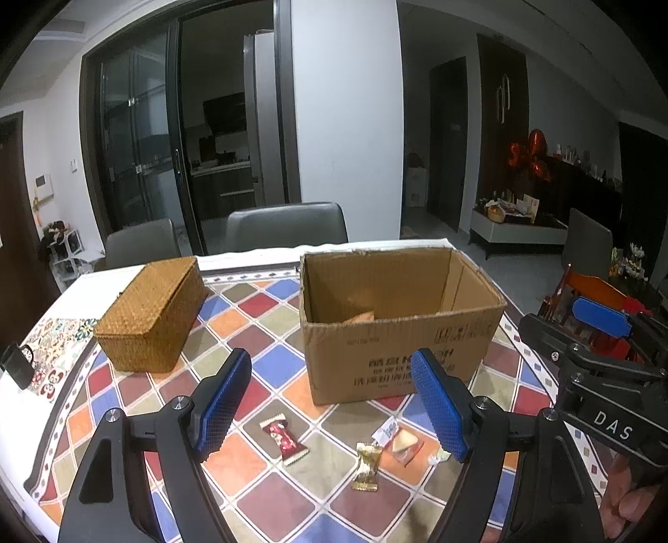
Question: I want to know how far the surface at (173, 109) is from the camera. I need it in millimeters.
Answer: Approximately 1048 millimeters.

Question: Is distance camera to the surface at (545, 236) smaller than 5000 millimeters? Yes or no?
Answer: yes

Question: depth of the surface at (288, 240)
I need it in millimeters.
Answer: Estimated at 748 millimeters.

